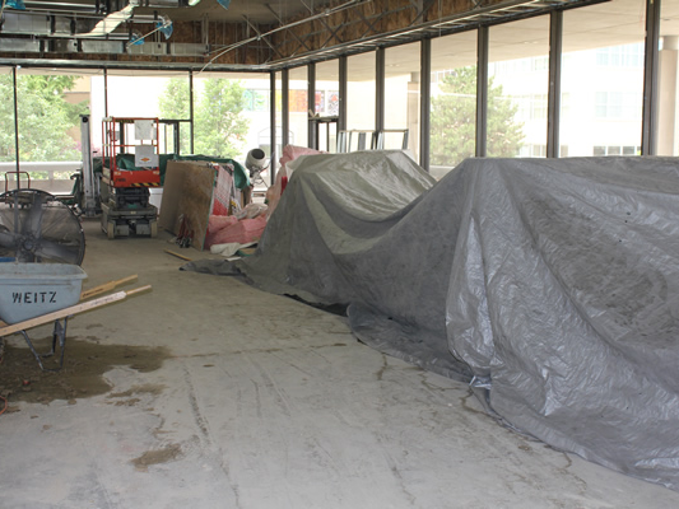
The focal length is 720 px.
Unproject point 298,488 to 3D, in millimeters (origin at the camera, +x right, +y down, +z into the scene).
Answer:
(-175, 1006, 3092)

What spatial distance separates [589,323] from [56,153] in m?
28.9

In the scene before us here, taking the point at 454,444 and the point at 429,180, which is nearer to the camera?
the point at 454,444

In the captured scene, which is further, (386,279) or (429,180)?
(429,180)

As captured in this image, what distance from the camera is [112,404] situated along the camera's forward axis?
13.4 feet

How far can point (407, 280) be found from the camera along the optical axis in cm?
541

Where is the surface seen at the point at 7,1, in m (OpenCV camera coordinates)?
(-3.93, -2.99, 8.52)

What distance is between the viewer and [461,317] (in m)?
4.21

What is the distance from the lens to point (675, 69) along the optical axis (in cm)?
738

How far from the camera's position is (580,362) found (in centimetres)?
362

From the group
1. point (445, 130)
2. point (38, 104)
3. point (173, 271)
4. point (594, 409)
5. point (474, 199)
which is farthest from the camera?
point (38, 104)

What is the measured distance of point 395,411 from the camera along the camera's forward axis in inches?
158

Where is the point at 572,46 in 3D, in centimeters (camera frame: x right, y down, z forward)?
(278, -248, 853)

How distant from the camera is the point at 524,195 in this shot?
410cm

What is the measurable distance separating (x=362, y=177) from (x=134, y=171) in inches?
219

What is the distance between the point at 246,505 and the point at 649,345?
1932 millimetres

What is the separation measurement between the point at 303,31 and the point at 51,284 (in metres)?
11.6

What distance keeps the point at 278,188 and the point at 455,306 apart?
20.1 ft

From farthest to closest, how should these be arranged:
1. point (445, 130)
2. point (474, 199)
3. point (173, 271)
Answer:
point (445, 130)
point (173, 271)
point (474, 199)

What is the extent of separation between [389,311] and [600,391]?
93.6 inches

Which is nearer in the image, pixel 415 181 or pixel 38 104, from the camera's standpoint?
pixel 415 181

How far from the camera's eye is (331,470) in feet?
10.7

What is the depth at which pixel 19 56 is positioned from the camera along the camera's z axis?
1536 centimetres
